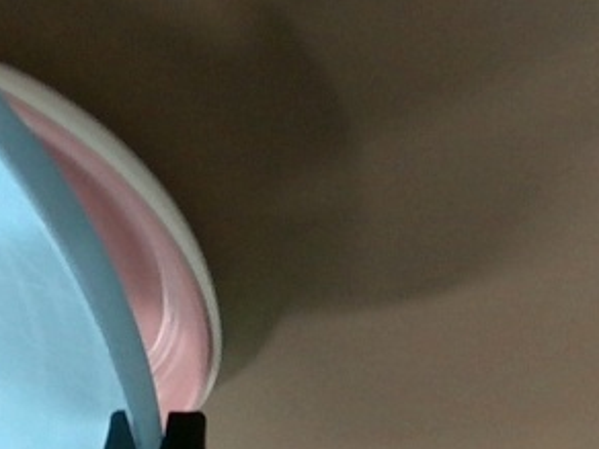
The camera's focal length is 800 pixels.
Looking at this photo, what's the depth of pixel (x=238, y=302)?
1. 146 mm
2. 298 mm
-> 2.
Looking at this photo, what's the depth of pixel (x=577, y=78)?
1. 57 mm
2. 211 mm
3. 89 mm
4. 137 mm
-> 2.
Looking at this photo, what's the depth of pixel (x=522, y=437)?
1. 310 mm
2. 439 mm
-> 1.
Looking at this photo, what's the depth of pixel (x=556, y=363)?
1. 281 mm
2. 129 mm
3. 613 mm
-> 1.
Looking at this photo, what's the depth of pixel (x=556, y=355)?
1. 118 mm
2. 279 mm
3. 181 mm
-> 2.
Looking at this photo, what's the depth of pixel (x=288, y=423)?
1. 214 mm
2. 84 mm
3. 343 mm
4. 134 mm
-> 3.
